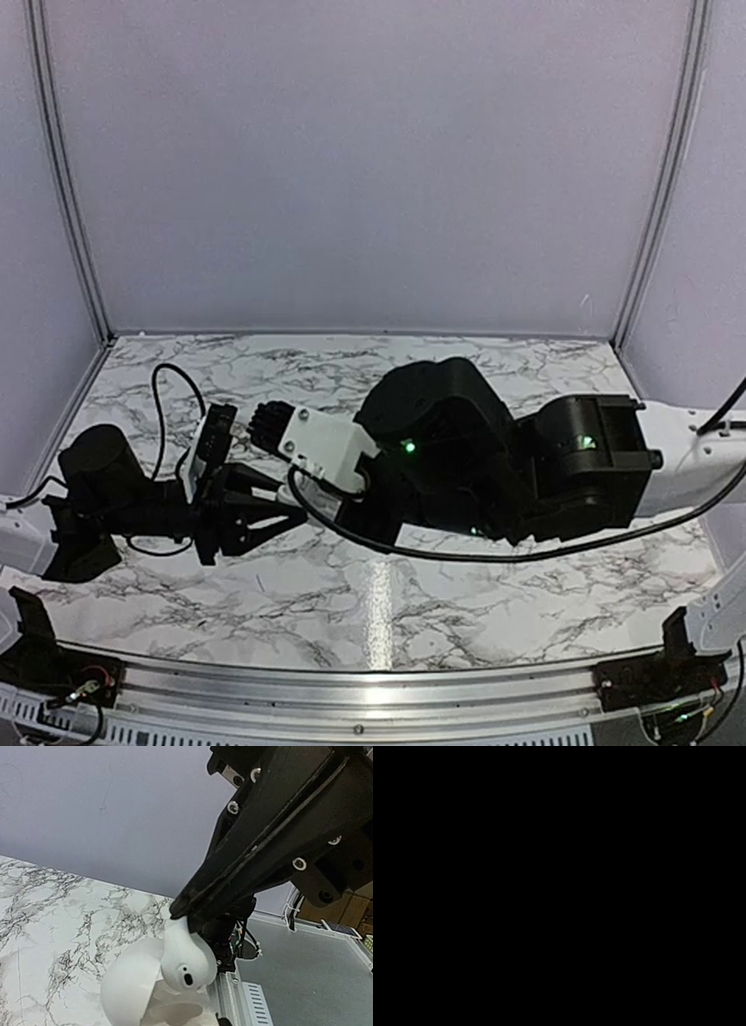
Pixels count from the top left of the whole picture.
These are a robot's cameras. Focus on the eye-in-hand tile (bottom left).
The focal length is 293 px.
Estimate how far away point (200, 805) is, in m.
0.708
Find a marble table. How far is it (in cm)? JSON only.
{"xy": [24, 917], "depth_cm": 49.4}
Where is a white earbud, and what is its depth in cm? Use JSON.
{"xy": [183, 960], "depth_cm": 7.6}
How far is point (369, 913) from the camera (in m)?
2.687
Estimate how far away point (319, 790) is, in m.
0.083
